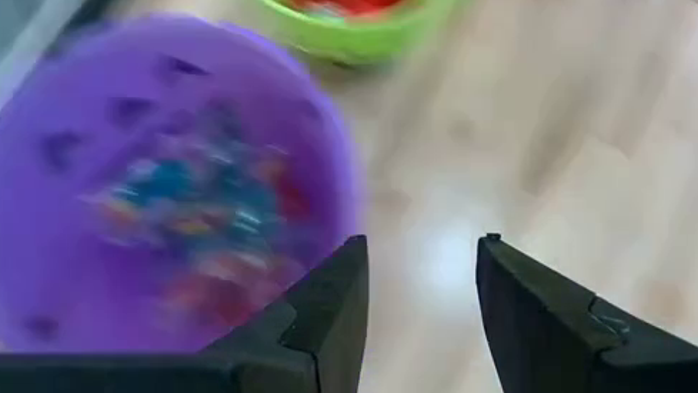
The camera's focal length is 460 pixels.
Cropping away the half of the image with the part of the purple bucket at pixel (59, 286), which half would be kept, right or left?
right
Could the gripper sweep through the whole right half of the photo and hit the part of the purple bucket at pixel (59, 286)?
no
